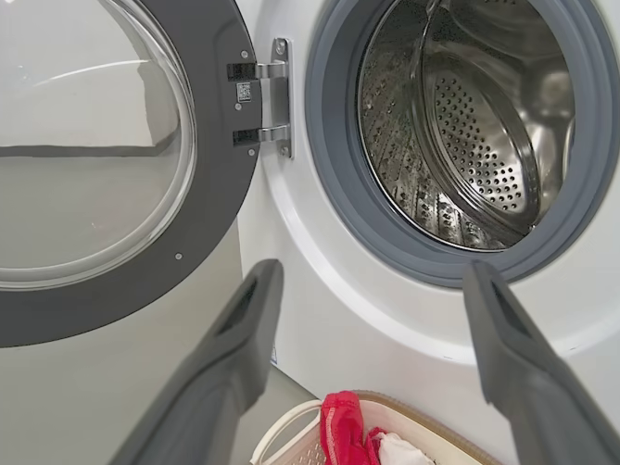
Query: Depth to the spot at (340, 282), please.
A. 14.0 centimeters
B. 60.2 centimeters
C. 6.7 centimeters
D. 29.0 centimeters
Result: B
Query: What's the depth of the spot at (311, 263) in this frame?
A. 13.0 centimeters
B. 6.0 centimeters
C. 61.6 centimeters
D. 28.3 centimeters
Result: C
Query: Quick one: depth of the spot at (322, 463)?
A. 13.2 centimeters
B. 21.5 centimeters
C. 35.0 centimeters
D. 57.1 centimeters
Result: D
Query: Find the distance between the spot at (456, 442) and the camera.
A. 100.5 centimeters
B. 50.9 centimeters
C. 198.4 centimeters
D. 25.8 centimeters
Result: B
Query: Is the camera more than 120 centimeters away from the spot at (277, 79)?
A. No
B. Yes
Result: A
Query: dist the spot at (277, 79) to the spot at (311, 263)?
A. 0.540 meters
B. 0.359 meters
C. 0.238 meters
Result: C
